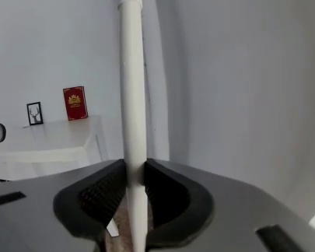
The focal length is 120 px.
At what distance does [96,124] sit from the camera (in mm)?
711

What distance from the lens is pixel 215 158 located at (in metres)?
0.572

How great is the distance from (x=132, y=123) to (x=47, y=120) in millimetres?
1128

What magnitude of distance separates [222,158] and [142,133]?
0.541m

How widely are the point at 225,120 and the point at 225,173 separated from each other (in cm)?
24.5

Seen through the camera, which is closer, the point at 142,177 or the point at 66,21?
the point at 142,177

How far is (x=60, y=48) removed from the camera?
0.635 meters

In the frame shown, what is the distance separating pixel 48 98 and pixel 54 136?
0.504 m

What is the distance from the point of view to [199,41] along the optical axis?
46.0 centimetres

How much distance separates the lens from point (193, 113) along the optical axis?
0.668 m

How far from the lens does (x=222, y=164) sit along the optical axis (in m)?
0.523

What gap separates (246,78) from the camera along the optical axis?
331 mm

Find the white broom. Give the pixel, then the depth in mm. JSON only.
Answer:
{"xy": [131, 62], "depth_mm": 86}

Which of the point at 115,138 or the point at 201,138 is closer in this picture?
the point at 201,138

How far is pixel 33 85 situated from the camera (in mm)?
632

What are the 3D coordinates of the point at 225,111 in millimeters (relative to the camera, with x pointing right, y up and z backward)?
(279, 50, -456)

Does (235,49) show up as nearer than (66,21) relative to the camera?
Yes

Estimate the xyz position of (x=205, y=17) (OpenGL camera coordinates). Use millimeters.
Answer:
(229, 445, -364)
